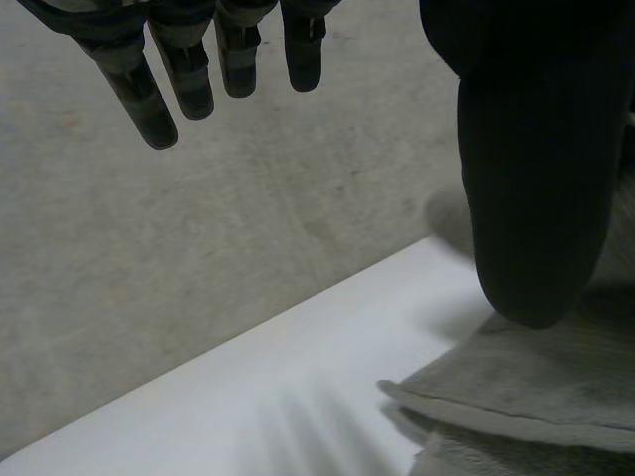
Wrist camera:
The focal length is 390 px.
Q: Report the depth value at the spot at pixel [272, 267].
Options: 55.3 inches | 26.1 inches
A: 26.1 inches
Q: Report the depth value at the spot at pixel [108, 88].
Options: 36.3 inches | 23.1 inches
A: 23.1 inches
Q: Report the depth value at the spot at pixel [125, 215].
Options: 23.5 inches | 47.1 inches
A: 23.5 inches
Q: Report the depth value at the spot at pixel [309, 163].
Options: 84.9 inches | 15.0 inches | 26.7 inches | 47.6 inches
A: 26.7 inches
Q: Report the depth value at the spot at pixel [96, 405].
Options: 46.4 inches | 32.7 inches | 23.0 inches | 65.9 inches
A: 23.0 inches
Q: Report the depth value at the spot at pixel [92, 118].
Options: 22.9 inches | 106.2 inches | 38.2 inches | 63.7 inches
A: 22.9 inches
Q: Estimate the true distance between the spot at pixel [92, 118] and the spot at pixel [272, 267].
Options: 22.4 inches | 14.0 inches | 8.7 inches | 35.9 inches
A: 14.0 inches
